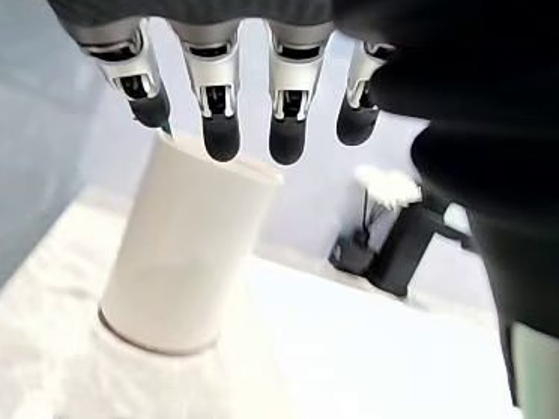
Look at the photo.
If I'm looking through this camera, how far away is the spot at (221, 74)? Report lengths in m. 0.152
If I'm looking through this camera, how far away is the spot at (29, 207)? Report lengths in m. 0.564
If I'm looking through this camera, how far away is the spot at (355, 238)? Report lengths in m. 0.676
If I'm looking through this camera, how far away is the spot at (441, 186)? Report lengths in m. 0.073
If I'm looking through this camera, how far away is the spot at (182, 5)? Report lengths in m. 0.087
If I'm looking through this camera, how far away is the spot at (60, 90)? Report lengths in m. 0.538
